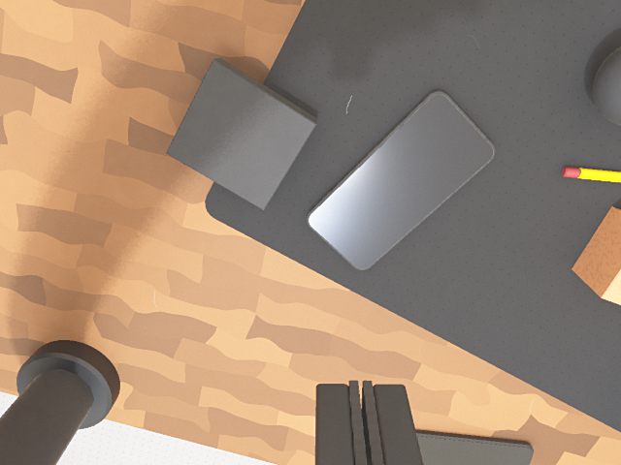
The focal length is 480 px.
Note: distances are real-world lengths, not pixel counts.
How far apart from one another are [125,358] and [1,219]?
165mm

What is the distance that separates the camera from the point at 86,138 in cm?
38.1

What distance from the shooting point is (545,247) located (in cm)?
39.6

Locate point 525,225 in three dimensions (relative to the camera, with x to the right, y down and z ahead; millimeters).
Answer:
(173, -6, 389)

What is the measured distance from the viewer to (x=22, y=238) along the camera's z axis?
417 millimetres

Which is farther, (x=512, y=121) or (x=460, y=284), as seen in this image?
(x=460, y=284)

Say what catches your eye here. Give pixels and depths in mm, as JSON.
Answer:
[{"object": "phone", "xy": [401, 181], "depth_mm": 372}, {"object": "box", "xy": [241, 134], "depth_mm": 347}]

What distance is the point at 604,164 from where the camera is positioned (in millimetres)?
368

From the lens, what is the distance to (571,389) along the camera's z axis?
447 millimetres

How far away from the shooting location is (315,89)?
14.06 inches

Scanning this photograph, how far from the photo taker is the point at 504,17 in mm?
334

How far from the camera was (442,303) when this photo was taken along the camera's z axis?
0.42 metres

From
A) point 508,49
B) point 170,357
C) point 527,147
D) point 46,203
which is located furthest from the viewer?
point 170,357

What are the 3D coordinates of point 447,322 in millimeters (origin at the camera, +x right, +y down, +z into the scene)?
(121, 79, 426)

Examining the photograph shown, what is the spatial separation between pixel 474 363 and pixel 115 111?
376 mm

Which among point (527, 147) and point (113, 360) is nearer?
point (527, 147)

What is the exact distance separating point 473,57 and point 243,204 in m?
0.20

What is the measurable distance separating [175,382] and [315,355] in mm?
141
